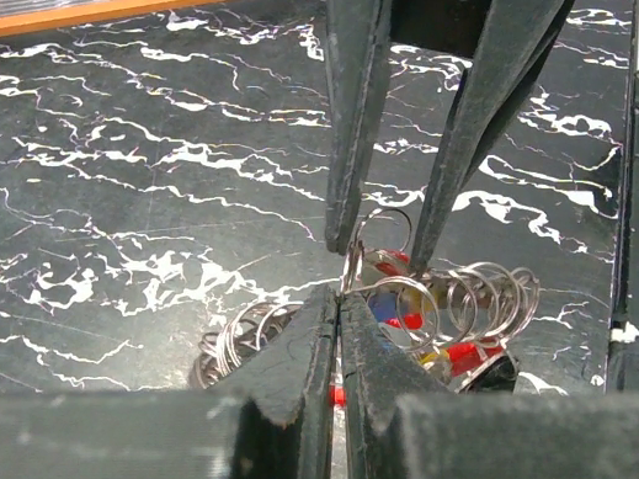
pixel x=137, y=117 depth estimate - 44.4 centimeters
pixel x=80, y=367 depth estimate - 31.4 centimeters
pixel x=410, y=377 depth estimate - 8.3 centimeters
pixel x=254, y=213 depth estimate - 37.4 centimeters
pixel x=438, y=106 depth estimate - 42.9 centimeters
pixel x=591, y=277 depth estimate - 32.5 centimeters
